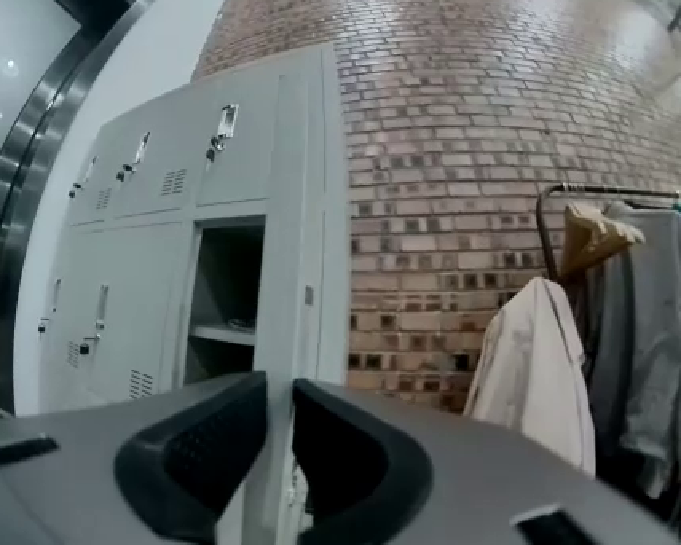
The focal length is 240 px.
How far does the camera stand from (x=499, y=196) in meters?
0.784

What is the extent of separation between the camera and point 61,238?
0.446 metres

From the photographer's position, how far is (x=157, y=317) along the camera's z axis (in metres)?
0.371

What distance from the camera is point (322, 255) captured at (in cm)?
36.6

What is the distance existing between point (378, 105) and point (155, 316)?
1075mm

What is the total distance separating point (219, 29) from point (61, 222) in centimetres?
192.4

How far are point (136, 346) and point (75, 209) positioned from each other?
568 mm

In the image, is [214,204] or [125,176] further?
[125,176]

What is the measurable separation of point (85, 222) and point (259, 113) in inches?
23.81

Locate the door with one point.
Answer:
(287, 325)

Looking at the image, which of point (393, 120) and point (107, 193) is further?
point (393, 120)

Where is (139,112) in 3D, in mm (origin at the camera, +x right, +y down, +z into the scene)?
(-624, -524, 500)

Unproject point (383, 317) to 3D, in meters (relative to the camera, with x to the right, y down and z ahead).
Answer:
(0.134, 0.139, 0.756)

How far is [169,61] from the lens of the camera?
2.813 feet

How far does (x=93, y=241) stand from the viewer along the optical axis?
0.424 meters

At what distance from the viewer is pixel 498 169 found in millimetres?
800

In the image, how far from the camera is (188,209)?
1.332ft
